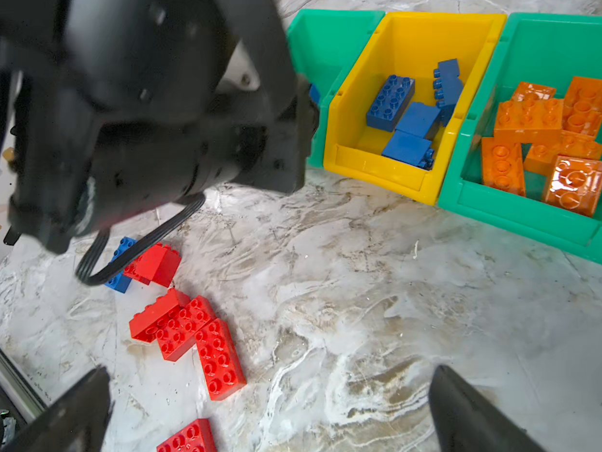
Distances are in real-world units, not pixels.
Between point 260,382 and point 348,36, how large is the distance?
1.287 ft

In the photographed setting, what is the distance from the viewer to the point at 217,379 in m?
0.32

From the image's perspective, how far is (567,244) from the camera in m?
0.27

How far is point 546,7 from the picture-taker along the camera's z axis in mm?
403

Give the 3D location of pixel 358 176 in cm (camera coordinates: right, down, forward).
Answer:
(5.9, -5.0, 34.5)

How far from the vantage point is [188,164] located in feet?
0.44

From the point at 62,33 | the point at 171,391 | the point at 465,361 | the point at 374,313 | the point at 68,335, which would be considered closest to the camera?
the point at 62,33

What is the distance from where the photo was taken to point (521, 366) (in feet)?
0.91

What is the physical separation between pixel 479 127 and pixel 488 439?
0.27 meters

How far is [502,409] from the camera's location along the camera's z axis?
0.27 m

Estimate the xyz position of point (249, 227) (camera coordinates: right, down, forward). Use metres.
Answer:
(-0.065, 0.001, 0.400)

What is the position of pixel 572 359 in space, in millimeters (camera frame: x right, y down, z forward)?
(199, 91, 269)

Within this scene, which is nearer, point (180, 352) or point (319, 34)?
point (180, 352)

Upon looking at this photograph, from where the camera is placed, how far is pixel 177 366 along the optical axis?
354 mm

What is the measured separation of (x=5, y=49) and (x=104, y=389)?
0.298ft

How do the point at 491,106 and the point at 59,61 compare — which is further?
the point at 491,106

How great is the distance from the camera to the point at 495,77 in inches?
11.40

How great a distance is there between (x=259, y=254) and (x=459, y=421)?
306 millimetres

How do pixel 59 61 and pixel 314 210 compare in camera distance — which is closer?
pixel 59 61

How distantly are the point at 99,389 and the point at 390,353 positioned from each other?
0.26 metres

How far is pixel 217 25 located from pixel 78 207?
75mm

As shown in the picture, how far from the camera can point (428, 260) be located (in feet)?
1.07

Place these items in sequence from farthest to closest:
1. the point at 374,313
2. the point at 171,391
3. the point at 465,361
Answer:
the point at 171,391 → the point at 374,313 → the point at 465,361
